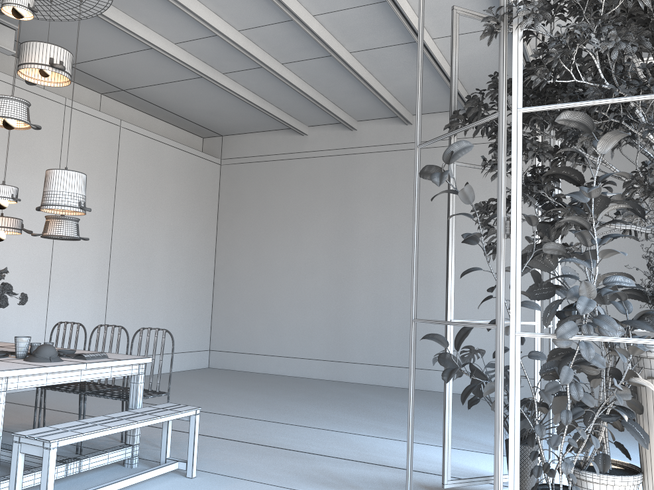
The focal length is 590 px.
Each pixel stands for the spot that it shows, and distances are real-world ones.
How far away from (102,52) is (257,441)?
17.4 ft

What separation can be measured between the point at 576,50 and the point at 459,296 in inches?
245

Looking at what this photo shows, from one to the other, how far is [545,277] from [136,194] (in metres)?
6.21

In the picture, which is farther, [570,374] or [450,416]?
[450,416]

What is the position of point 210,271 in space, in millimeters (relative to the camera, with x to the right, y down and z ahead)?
(-2135, 479, 10748)

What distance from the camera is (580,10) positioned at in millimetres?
3468

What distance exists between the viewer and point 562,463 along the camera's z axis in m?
3.09

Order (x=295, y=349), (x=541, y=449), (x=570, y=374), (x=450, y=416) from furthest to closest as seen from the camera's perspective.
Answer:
1. (x=295, y=349)
2. (x=450, y=416)
3. (x=541, y=449)
4. (x=570, y=374)

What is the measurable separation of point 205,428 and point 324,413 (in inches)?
61.2

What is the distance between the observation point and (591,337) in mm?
2707

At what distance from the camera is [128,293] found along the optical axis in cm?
892

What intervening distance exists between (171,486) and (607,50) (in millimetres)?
3680

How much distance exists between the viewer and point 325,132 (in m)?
10.2

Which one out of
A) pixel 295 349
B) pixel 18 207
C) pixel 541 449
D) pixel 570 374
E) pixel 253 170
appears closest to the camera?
pixel 570 374

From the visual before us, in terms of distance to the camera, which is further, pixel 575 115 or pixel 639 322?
pixel 639 322

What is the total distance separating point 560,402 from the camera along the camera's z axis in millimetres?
3445

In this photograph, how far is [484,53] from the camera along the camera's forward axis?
7.11 metres

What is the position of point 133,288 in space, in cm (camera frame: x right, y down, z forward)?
(-298, 67, 902)

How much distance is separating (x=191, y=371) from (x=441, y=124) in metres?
5.81

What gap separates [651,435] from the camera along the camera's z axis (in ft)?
10.7

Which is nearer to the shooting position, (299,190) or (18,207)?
(18,207)

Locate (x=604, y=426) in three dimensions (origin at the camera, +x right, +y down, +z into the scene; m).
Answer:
(1.49, 0.98, 3.17)

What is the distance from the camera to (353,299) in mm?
9582
